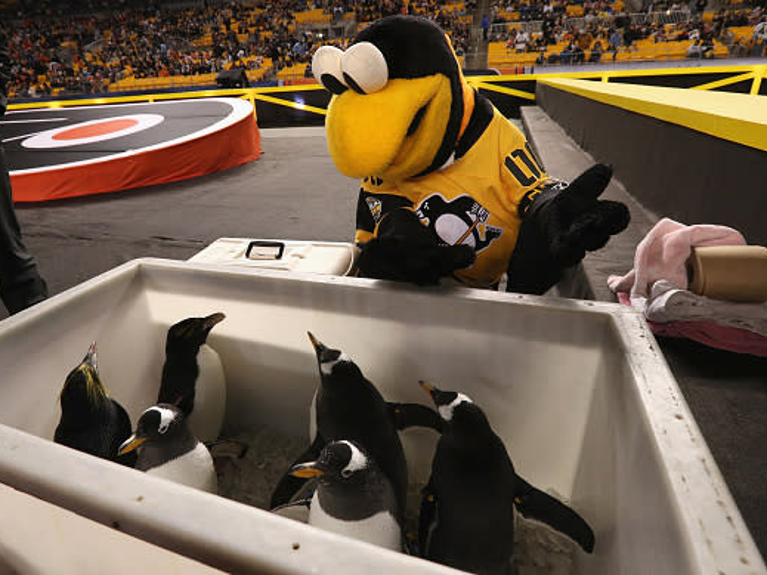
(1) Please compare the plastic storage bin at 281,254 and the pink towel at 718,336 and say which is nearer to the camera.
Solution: The pink towel.
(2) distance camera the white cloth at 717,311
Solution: 141.2 cm.
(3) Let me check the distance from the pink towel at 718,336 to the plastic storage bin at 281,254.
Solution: 136.7 cm.
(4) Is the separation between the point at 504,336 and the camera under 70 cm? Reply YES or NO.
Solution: NO.
